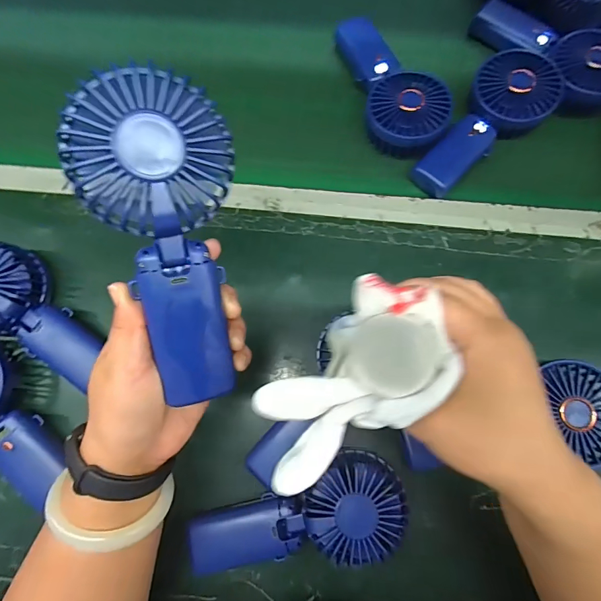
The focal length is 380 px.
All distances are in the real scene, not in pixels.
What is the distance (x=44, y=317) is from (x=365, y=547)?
34.3 centimetres

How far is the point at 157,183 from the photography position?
193 mm

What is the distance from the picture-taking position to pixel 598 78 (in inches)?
15.75

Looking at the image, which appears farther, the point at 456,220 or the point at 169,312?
the point at 456,220

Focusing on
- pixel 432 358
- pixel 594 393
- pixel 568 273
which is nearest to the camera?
pixel 432 358

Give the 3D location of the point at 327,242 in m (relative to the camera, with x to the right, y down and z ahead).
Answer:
(0.027, -0.059, 0.395)

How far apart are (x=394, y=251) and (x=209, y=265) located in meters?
0.229

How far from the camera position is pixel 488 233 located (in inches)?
15.55

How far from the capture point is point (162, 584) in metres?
0.337

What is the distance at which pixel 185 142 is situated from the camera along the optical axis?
194mm

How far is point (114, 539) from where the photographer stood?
242 millimetres

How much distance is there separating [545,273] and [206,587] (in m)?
0.433

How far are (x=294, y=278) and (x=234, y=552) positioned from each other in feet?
0.807

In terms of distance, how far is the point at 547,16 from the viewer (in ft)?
1.404

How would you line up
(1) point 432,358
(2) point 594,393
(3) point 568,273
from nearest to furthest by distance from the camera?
(1) point 432,358 → (2) point 594,393 → (3) point 568,273

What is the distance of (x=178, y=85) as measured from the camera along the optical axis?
190mm

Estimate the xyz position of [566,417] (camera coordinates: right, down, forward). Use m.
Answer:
(0.217, 0.095, 0.314)

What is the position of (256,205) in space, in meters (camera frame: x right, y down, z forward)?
(-0.047, -0.103, 0.415)

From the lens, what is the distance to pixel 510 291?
0.382 m

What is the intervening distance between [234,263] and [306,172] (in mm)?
178

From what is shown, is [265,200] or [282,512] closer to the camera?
[282,512]

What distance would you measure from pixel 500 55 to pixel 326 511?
479 mm

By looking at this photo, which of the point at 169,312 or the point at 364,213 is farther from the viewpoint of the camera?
the point at 364,213
